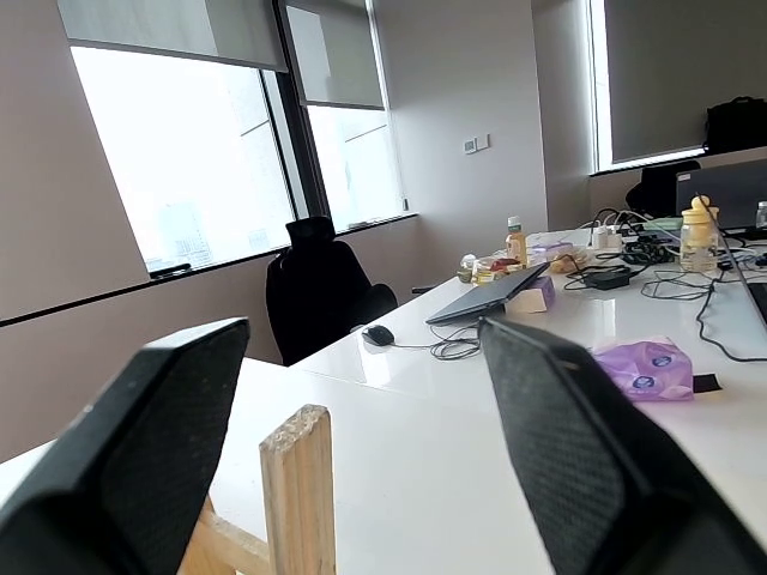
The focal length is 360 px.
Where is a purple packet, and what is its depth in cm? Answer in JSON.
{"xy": [651, 370], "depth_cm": 47.6}
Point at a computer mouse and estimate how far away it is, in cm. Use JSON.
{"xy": [379, 336], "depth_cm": 89.0}
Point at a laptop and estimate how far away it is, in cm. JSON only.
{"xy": [483, 298], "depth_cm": 89.6}
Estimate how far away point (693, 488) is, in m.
0.05
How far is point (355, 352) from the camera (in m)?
0.88
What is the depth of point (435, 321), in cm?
94.1
